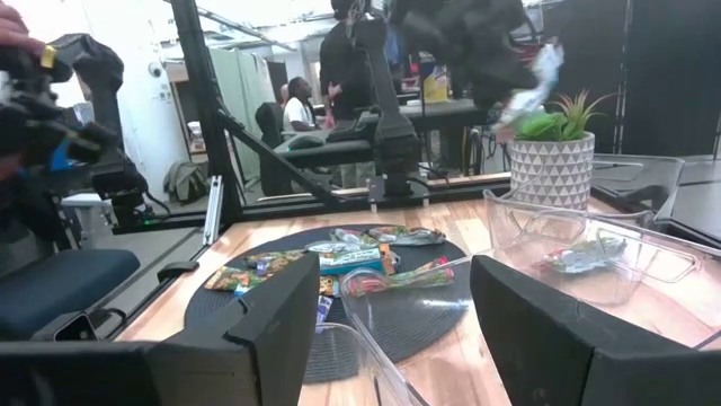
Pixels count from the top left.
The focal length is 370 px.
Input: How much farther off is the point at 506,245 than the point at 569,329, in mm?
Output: 414 mm
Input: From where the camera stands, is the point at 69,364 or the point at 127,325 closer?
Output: The point at 69,364
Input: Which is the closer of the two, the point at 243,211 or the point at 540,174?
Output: The point at 540,174
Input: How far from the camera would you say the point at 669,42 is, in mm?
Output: 3256 mm
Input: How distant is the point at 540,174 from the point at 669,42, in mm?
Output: 3882 mm
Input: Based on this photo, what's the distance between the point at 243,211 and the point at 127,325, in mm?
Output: 386 mm
